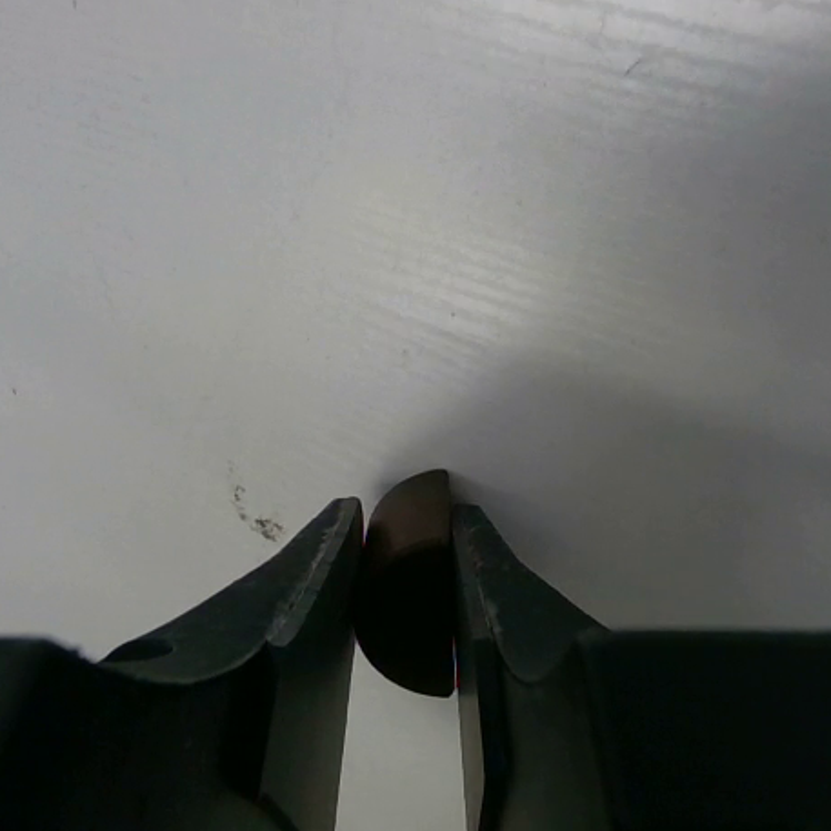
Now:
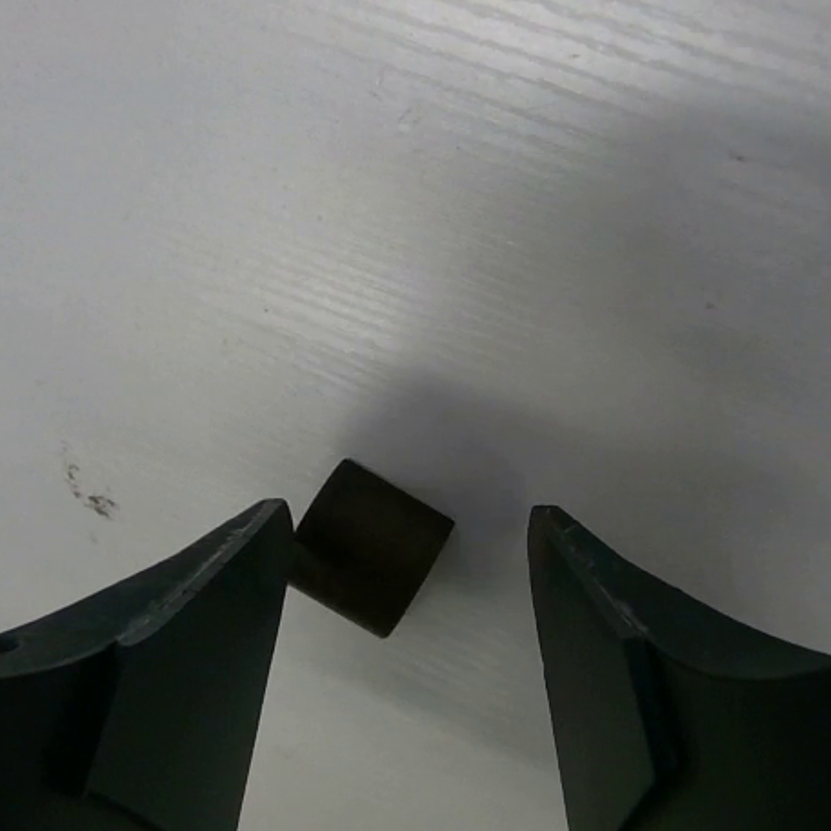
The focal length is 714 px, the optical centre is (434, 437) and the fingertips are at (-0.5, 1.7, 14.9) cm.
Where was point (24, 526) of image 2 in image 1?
[191, 548]
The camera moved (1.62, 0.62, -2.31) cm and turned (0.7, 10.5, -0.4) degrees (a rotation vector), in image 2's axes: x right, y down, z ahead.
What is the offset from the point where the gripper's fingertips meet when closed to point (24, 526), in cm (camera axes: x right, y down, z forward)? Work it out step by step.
In image 1: (191, 548)
Lens distortion: small
Without the rotation = (191, 548) rotated by (-0.7, -10.5, 0.4) degrees = (32, 565)
Disparity in y = 565 - 526 = 39 px
Pixels from centre = 565 - 437 = 128 px
Depth = (focal length × move down - pixels from centre × move ahead) / disparity = (714 × 0.62 - 128 × (-2.31)) / 39 = (442.68 - (-295.68)) / 39 = 738.36 / 39 = 18.9 cm
Right of the camera ≈ -11.0 cm
Down from the camera ≈ 2.4 cm
Offset = (right, down, depth) - fingertips = (-11.0, 2.4, 18.9) - (-0.5, 1.7, 14.9) = (-10.5, 0.7, 4.0) cm
Between the fingers? no
